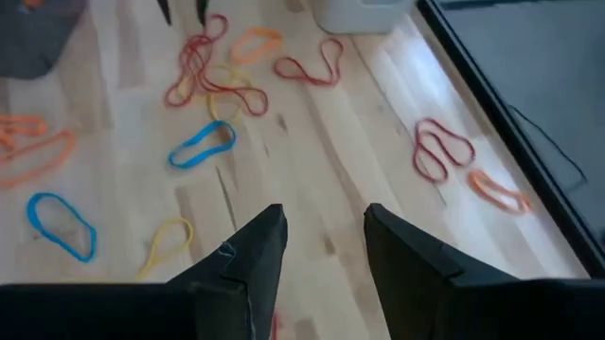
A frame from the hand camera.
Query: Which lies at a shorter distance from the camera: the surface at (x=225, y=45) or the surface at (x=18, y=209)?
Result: the surface at (x=18, y=209)
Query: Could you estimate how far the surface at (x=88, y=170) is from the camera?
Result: 29.1 centimetres
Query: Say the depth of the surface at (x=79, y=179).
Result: 28.6 centimetres
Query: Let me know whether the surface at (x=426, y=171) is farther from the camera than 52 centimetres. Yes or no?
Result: no
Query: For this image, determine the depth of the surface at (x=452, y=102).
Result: 41.4 centimetres
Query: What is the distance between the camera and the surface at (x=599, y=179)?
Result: 155.8 centimetres
